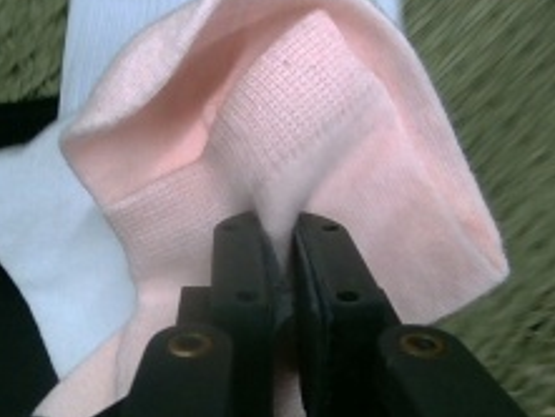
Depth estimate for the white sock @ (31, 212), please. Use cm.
15.6

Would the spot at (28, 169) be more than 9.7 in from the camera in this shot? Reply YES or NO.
NO

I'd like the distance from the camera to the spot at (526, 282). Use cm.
21.3

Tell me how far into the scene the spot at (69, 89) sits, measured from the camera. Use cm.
17.8

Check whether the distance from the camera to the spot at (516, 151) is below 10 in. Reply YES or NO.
YES

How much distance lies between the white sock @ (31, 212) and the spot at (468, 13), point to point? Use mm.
177

